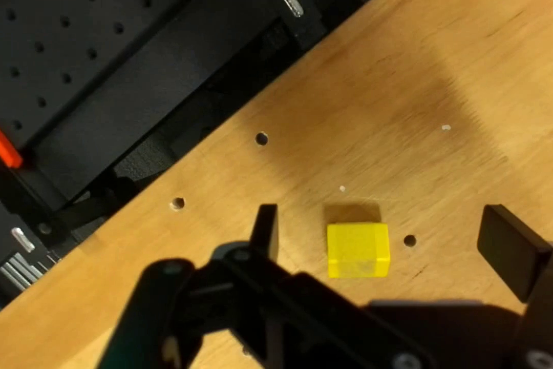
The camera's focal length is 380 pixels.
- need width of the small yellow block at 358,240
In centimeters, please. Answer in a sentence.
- A grasp on the small yellow block at 358,240 requires a jaw opening of about 4.0 centimeters.
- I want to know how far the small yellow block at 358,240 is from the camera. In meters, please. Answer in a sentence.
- The small yellow block at 358,240 has a depth from the camera of 0.246 meters.
